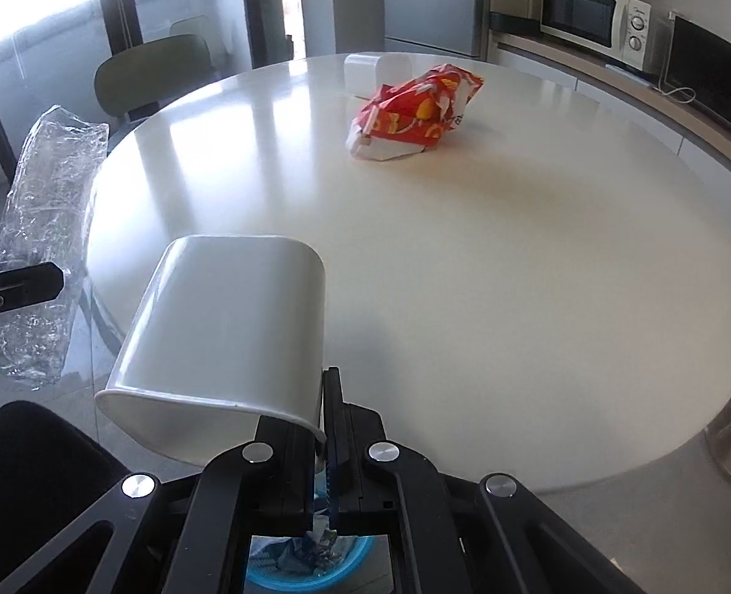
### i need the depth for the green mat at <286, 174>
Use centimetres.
Green mat not visible.

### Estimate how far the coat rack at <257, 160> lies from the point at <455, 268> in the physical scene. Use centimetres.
No coat rack in this image.

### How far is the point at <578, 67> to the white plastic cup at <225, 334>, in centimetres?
133.2

